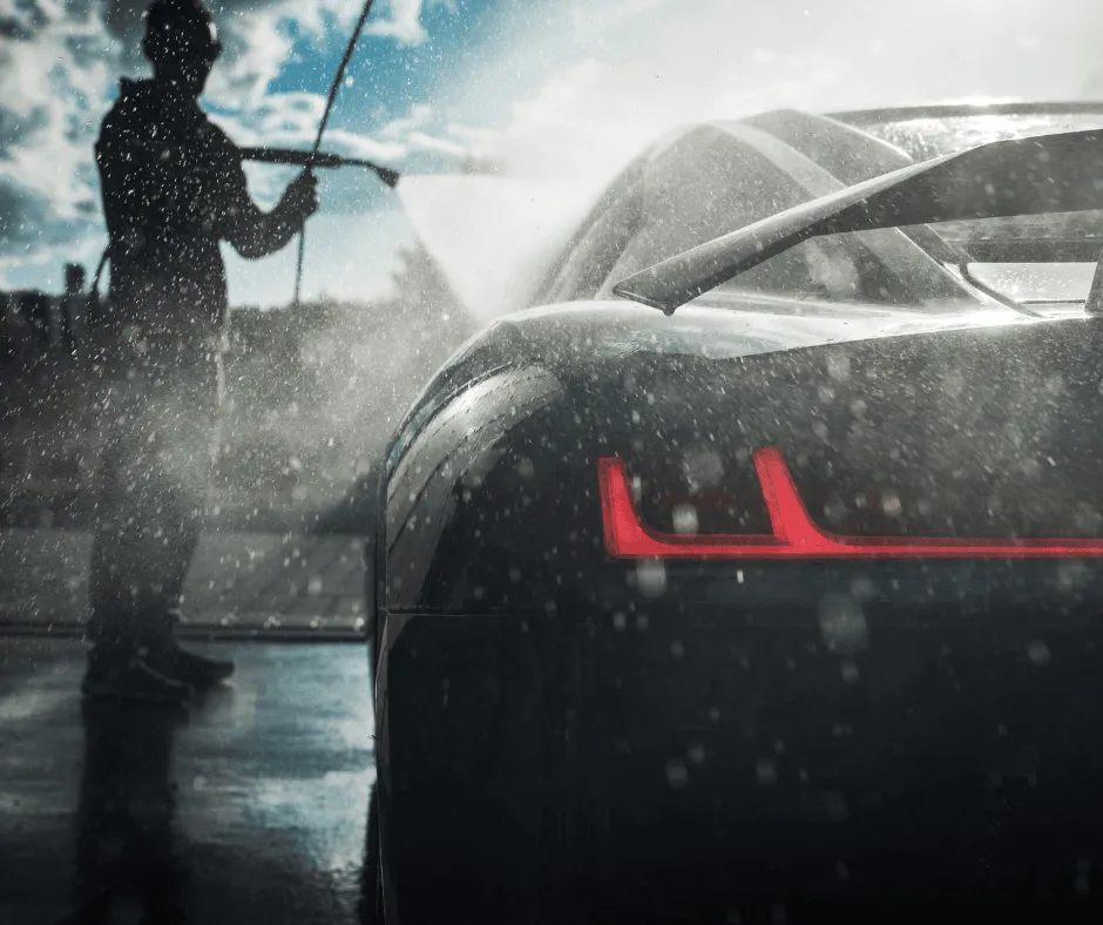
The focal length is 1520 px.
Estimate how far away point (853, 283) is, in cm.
219.5
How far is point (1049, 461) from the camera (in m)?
1.910
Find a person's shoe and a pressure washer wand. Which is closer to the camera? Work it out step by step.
Person's shoe: at (133, 681), depth ≈ 364.6 cm
Pressure washer wand: at (317, 161), depth ≈ 424.4 cm
Compare the depths: 364.6 < 424.4
Closer to the camera: person's shoe
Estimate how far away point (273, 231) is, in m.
3.989
